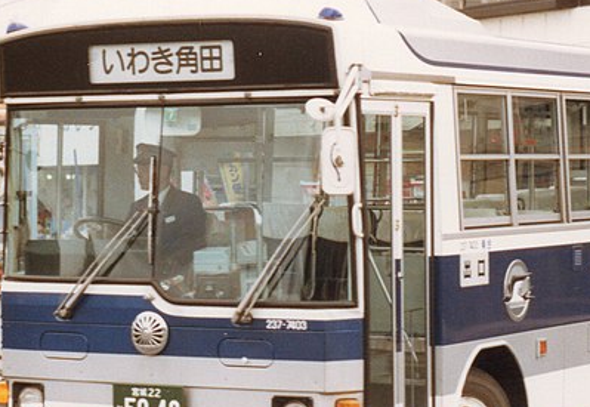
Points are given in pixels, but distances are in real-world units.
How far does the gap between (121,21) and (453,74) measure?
1914mm

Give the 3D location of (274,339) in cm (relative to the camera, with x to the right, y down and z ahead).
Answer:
(-11, 71, 854)

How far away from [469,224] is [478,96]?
78 centimetres

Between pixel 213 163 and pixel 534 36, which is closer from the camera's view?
pixel 213 163

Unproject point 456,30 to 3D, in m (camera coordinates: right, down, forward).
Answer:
(0.99, -1.06, 10.01)

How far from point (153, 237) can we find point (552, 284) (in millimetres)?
2796

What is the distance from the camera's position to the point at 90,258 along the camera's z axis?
908cm

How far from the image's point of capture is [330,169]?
8.08 m

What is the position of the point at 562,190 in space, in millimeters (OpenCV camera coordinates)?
(1714, -86, 10402)

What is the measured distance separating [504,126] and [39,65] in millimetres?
2776

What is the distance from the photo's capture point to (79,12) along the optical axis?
9344 millimetres

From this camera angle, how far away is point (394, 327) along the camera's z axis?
29.1 feet

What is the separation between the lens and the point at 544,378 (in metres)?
10.2

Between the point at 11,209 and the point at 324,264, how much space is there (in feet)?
6.72

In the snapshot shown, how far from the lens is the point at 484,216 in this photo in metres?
9.61

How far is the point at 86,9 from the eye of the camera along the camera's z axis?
367 inches

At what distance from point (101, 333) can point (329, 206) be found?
1.51 m

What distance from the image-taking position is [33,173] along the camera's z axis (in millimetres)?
9386

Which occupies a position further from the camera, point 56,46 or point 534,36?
point 534,36

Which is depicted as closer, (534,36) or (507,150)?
(507,150)

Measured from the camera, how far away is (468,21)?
10.4 meters
